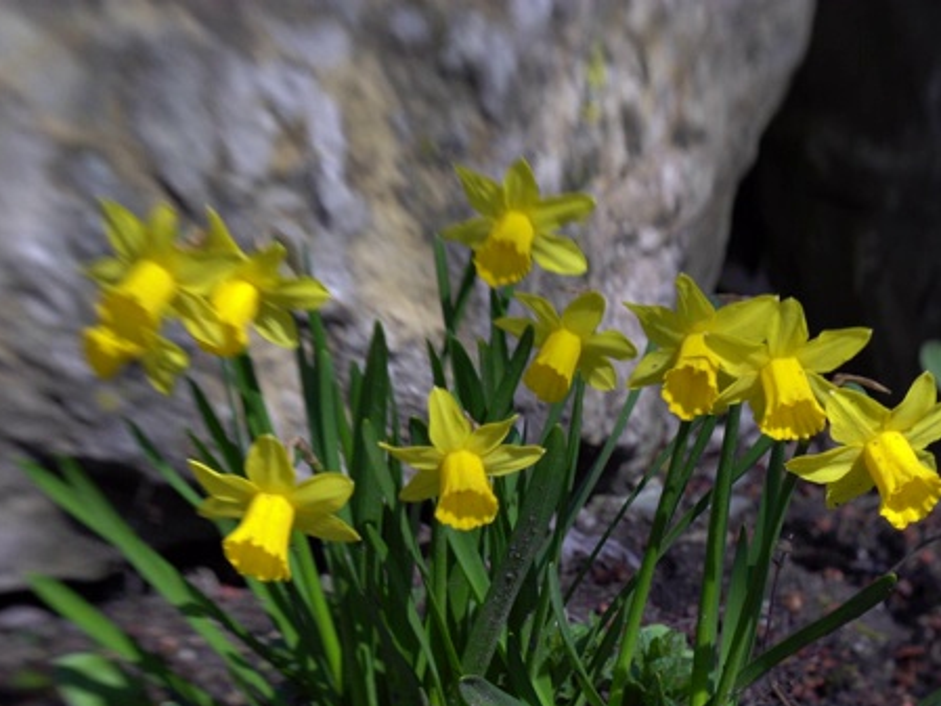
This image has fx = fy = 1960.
* **3D distance between the green leaf at [818, 629] and the yellow daffodil at [885, 451]:** 6.8 centimeters.
* **true length of the flower center at [902, 478]:** 3.0 centimeters.
* **depth to the yellow daffodil at [885, 451]:** 62.5 centimeters.
